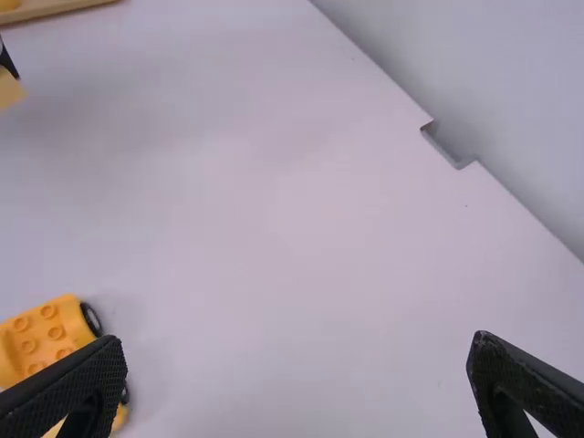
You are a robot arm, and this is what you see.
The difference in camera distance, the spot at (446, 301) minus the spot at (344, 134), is -73 millimetres.
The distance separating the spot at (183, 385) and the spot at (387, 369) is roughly 150 millimetres.
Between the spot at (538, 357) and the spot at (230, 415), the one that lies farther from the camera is the spot at (538, 357).
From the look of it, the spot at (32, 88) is 345 millimetres from the camera.
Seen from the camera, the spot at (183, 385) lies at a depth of 246 millimetres.
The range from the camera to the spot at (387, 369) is 272 millimetres.
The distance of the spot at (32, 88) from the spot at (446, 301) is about 436 millimetres.
